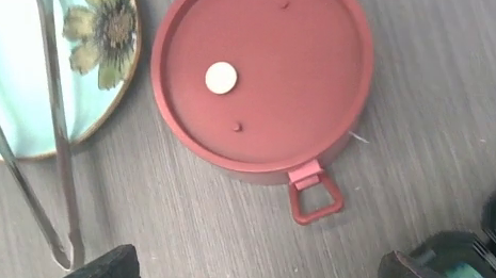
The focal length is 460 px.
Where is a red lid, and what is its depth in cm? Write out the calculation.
Location: (267, 17)
Opposite edges: (152, 58), (373, 69)
Span in pixels = √((373 − 152)² + (69 − 58)²) = 221 px
Physical span ≈ 14.4 cm
Depth = focal length × physical span / span in pixels = 460 × 14.4 / 221 = 30.0 cm
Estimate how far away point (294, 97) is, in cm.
30.3
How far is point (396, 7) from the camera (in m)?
0.362
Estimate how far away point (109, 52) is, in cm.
37.8
